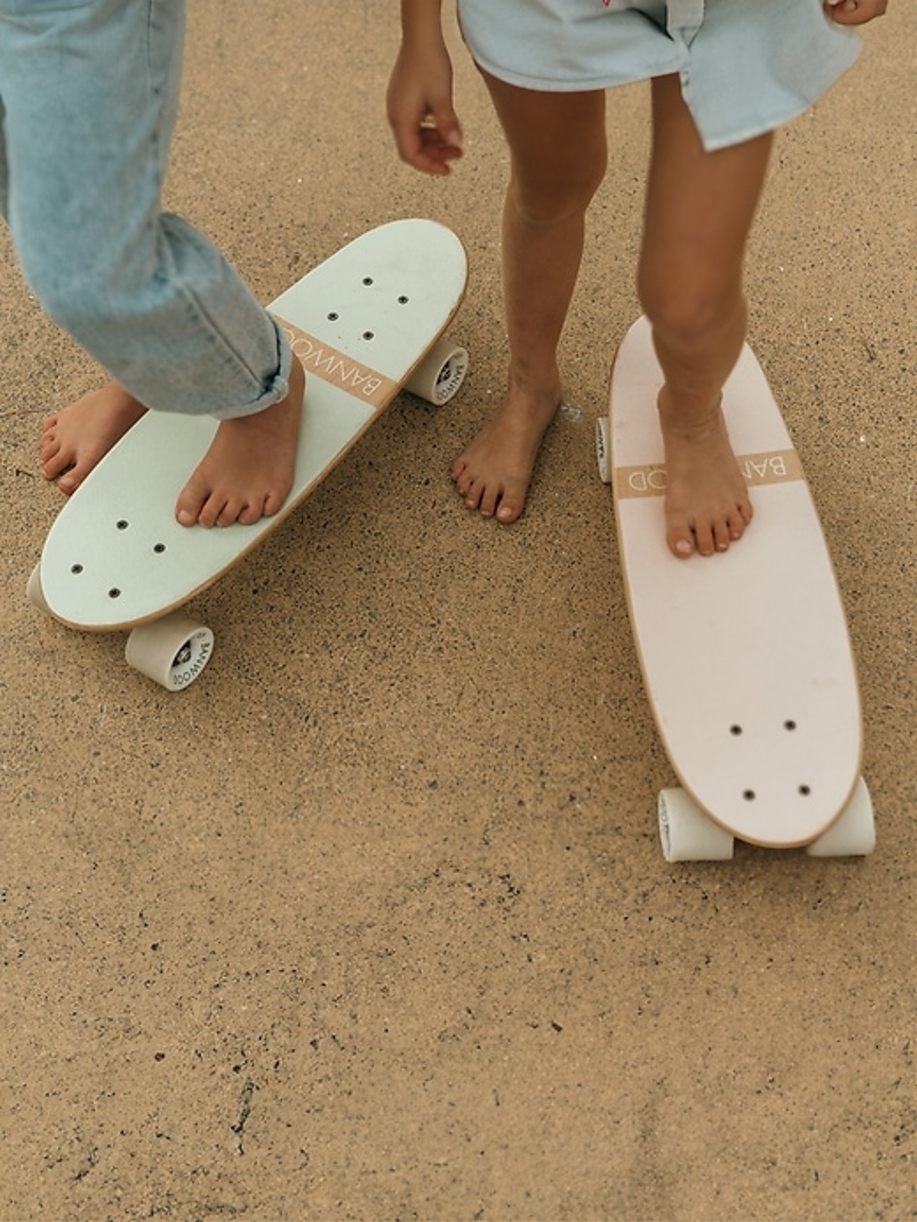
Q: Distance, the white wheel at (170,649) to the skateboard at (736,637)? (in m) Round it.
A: 0.5 meters
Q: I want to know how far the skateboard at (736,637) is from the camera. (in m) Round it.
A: 1.6 meters
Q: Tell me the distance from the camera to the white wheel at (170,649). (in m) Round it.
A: 1.6 meters
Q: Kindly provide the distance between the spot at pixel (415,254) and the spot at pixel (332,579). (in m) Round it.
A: 0.3 meters
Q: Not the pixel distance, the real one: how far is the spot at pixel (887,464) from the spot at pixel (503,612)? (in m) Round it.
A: 0.4 meters
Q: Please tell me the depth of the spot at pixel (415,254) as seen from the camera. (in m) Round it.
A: 1.8 meters
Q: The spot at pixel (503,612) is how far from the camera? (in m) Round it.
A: 1.7 meters
